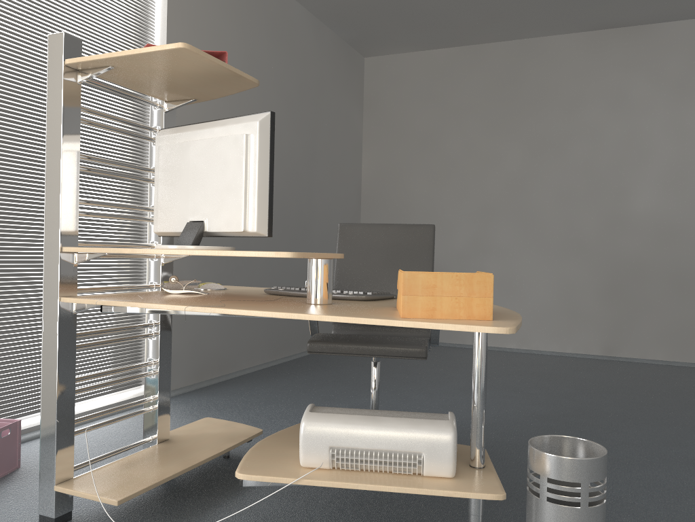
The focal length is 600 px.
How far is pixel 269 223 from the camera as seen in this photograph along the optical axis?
5.91ft

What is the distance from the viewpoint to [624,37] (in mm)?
5405

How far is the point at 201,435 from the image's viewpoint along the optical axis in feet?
8.05

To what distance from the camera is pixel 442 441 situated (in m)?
1.62

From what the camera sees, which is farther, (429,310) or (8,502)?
(8,502)

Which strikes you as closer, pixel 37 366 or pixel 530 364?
pixel 37 366

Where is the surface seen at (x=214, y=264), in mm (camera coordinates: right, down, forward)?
(-900, 25, 4061)

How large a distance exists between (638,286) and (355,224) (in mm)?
3492

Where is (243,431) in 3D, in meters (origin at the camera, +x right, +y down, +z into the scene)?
(-0.44, 0.71, 2.52)

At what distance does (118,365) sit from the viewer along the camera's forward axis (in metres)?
3.38

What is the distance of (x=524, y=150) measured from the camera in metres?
5.75

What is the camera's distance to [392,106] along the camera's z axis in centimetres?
628

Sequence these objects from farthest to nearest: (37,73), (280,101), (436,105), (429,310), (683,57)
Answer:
(436,105) → (683,57) → (280,101) → (37,73) → (429,310)

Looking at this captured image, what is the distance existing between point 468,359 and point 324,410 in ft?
12.1

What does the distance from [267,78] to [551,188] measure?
2829 mm

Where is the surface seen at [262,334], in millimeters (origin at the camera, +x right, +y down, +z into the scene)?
(-659, 564, 4654)

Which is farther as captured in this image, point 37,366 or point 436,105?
point 436,105

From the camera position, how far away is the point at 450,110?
19.8 feet

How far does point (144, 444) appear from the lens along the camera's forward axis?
7.74 ft

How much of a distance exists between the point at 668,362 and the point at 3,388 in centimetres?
504

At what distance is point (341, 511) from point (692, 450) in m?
1.82

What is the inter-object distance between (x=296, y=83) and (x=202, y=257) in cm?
191

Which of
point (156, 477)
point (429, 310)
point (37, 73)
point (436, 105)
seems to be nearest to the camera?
point (429, 310)
